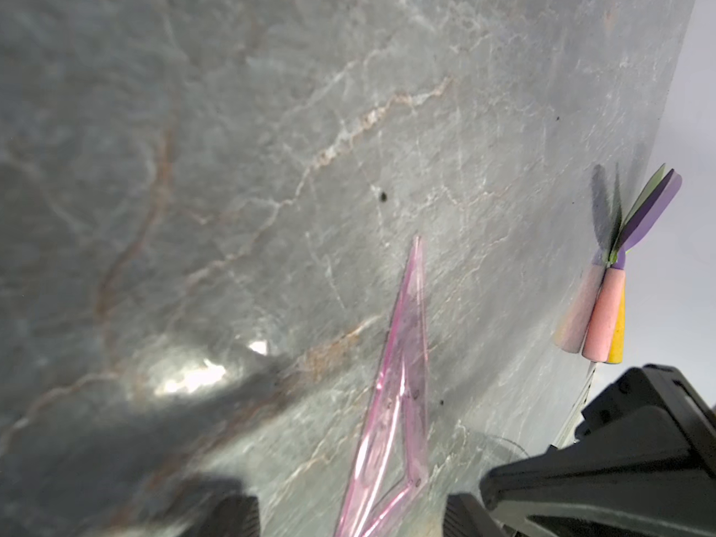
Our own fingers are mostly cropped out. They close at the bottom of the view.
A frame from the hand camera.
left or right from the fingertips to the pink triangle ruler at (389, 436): Right
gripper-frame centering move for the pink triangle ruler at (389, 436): 0.7 inches right, then 0.8 inches down
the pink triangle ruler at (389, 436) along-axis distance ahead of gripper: 1.8 inches
